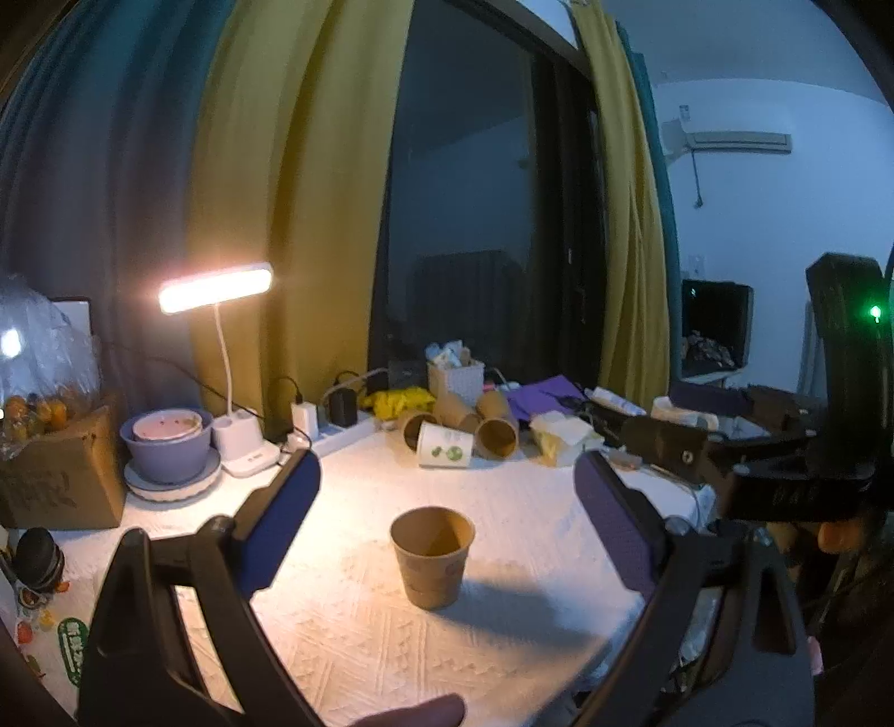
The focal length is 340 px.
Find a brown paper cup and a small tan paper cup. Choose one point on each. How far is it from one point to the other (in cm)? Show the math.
Brown paper cup: pixel (429, 538), depth ≈ 29.4 cm
Small tan paper cup: pixel (498, 433), depth ≈ 56.4 cm
Difference in the image plane ≈ 11.4 cm
Depth difference = 56.4 − 29.4 = 27.0 cm
Total distance = √(difference in the image plane² + depth difference²) = √(11.4² + 27.0²) = 29.3 cm
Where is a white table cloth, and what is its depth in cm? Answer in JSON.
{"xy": [545, 607], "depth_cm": 25.0}
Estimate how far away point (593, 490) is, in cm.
9.7
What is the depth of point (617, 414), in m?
0.62
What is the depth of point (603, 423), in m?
0.61
